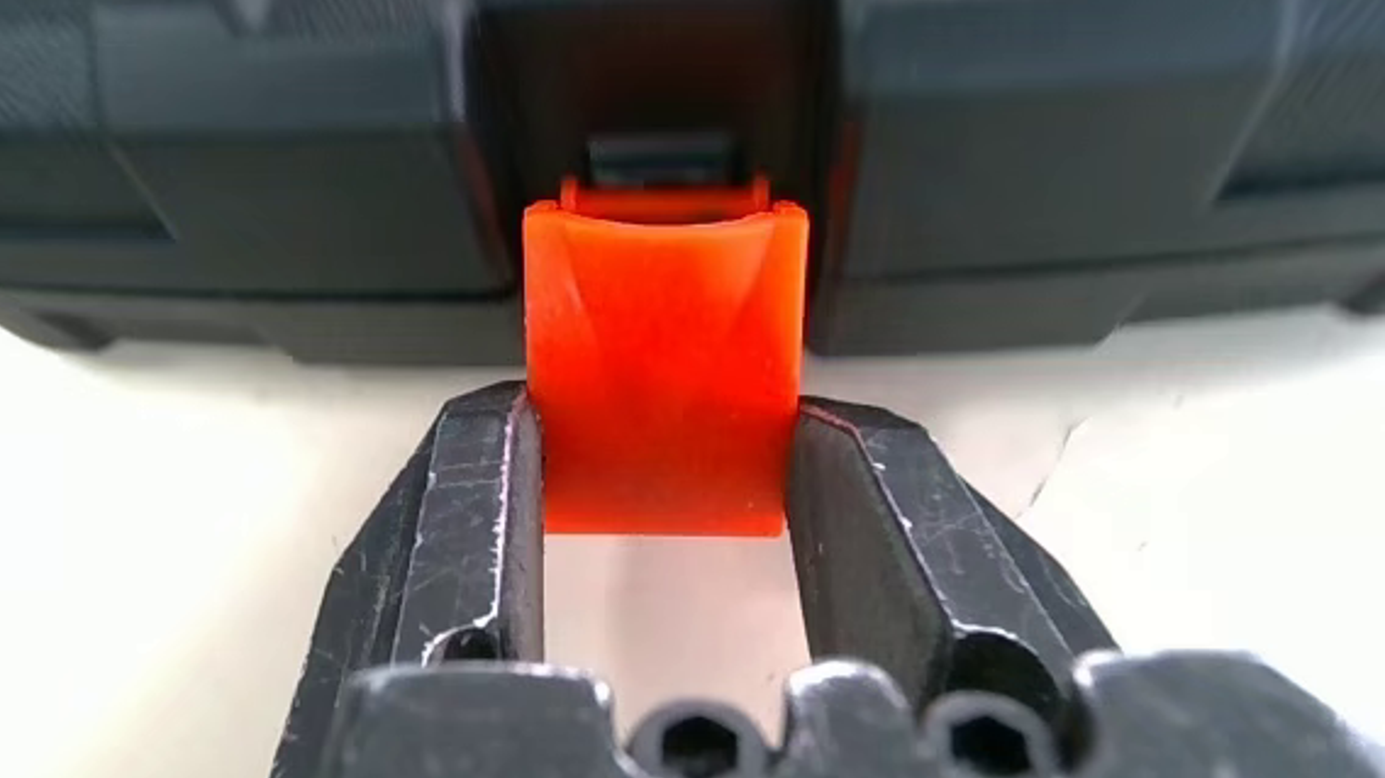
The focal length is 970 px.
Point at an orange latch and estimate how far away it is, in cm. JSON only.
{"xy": [662, 296], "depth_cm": 9.5}
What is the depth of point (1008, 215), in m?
0.096
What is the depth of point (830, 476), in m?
0.089
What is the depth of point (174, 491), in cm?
14.6
